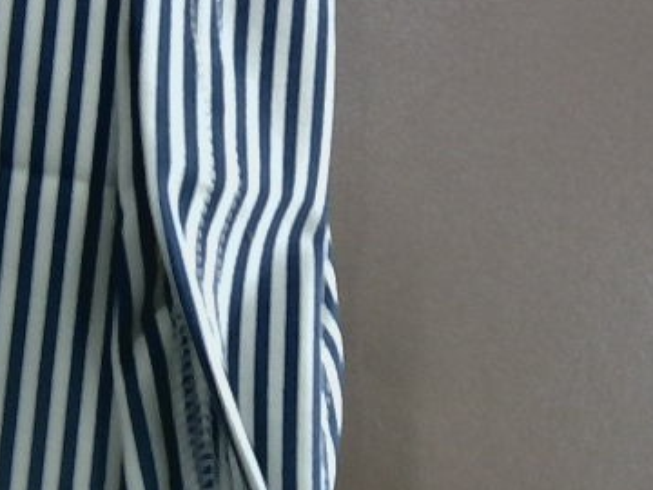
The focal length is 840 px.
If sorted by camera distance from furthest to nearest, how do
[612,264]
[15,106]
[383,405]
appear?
[612,264]
[383,405]
[15,106]

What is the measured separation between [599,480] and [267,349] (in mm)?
95

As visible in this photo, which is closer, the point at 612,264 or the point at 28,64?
the point at 28,64

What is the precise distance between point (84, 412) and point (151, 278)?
3.1cm

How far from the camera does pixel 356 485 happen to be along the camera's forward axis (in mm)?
190

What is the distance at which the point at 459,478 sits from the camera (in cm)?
19.9

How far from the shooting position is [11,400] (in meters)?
0.165

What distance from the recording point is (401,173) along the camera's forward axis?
20.5 centimetres

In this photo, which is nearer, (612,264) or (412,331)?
(412,331)

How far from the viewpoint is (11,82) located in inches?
6.81

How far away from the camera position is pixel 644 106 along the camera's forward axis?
23.5 cm

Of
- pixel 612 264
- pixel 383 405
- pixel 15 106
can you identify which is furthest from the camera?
pixel 612 264

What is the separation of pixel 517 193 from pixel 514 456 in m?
0.065

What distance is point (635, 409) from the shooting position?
220 mm

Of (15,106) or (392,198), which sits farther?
(392,198)

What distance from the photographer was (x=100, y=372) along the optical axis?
0.561ft

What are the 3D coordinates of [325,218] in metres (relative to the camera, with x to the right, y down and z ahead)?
(0.000, -0.006, 0.190)

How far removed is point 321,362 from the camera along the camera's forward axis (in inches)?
7.19

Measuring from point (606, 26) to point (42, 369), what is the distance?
17.1cm

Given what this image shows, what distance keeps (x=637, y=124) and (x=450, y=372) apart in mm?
88

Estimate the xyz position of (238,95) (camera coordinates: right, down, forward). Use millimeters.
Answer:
(-20, -33, 186)

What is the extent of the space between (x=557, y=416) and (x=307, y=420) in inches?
2.75

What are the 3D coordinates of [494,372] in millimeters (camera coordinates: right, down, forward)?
(41, 31, 206)
